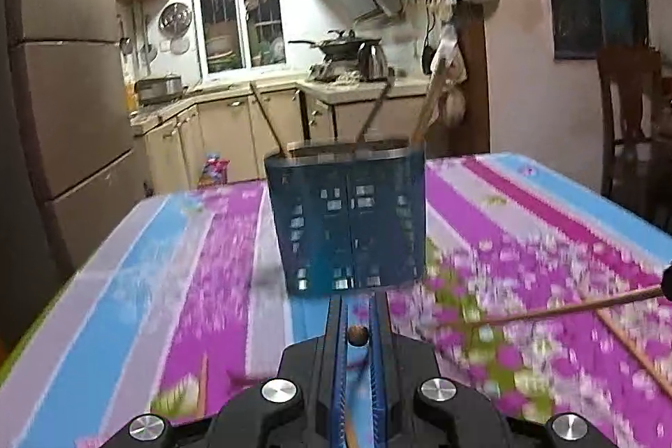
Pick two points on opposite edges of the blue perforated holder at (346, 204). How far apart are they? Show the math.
Physical size ~ 14.3 cm
Edges: (276, 226), (425, 205)
Size in the image = sqrt((425 - 276)**2 + (226 - 205)**2) = 150 px
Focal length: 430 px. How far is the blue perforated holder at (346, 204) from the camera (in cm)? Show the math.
Distance = focal length * physical size / size in the image = 430 * 14.3 / 150 = 41.0 cm
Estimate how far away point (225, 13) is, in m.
3.357
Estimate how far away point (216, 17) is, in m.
3.343
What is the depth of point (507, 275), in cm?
42.5
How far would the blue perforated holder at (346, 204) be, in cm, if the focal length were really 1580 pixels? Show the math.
Distance = focal length * physical size / size in the image = 1580 * 14.3 / 150 = 150.6 cm
